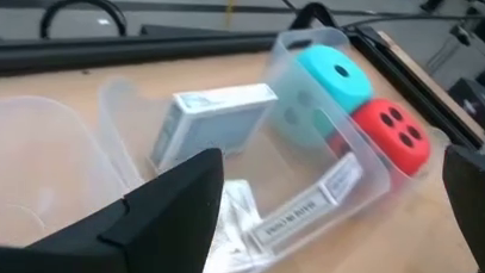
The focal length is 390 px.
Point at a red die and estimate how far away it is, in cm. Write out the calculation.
Position in the image: (396, 134)
Edges: (367, 103), (424, 162)
Apparent size = sqrt((424 - 367)^2 + (162 - 103)^2) = 82 px
Actual size ≈ 7.6 cm
Depth = focal length * actual size / apparent size = 390 * 7.6 / 82 = 36.1 cm
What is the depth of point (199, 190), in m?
0.087
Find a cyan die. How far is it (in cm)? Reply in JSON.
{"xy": [300, 113], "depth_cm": 37.2}
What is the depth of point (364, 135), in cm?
33.7
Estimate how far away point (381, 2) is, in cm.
421.2
